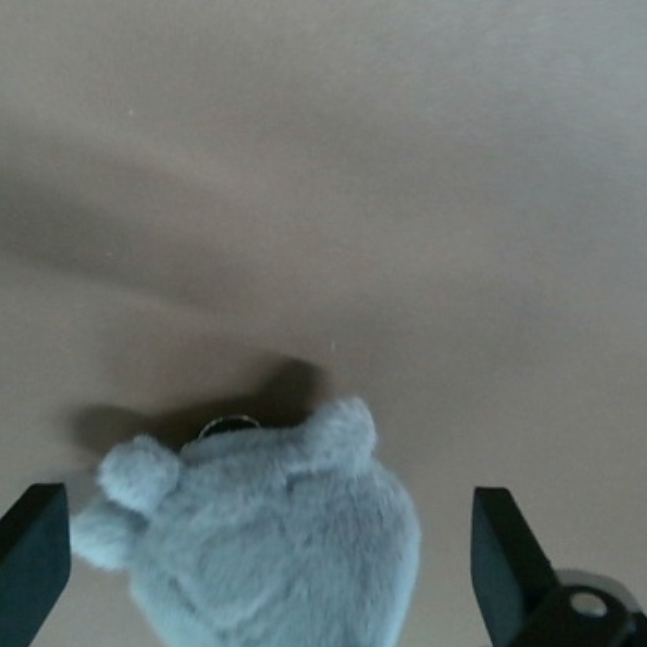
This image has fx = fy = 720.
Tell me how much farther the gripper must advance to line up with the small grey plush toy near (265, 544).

~3.9 cm

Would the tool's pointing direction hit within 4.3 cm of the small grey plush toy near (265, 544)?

yes

